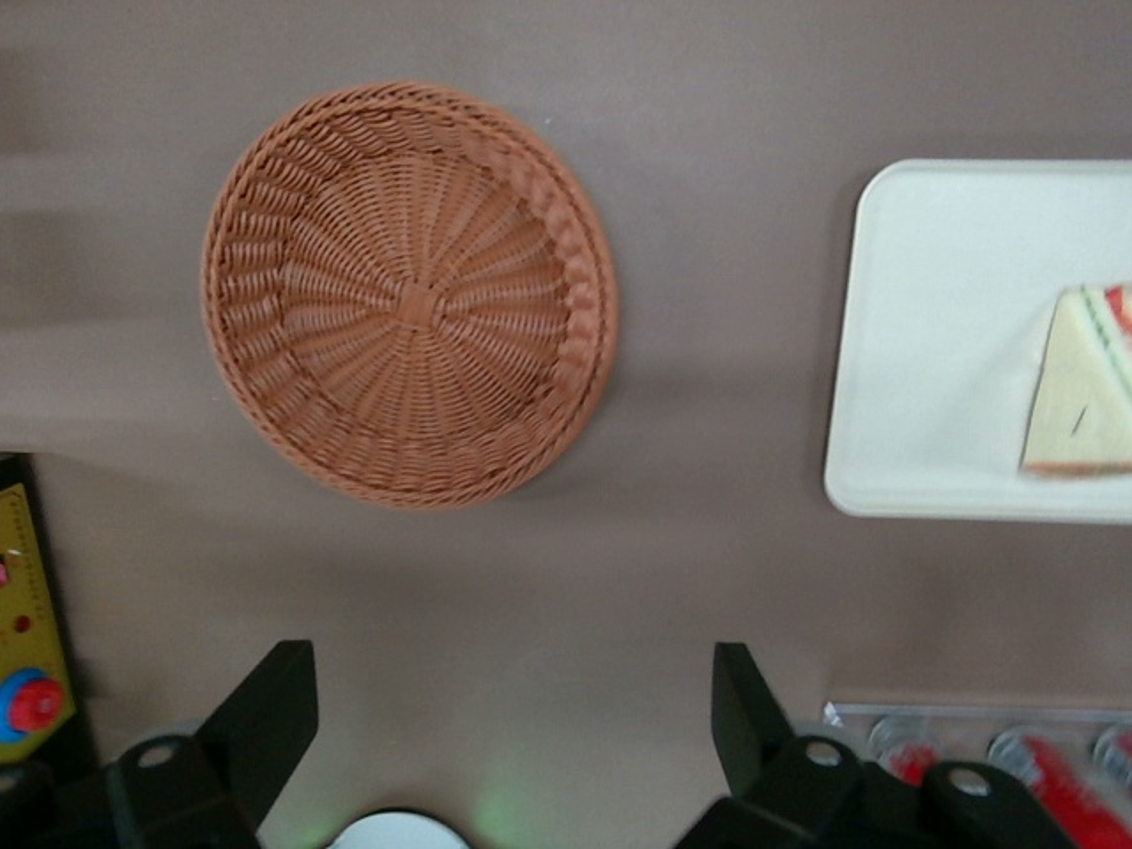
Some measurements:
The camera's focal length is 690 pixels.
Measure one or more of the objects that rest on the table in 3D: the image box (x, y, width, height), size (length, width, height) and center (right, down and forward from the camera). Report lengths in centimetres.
- brown wicker basket: [203, 83, 414, 425], [28.1, 28.0, 5.9], [-10.9, -8.4, 50.2] cm

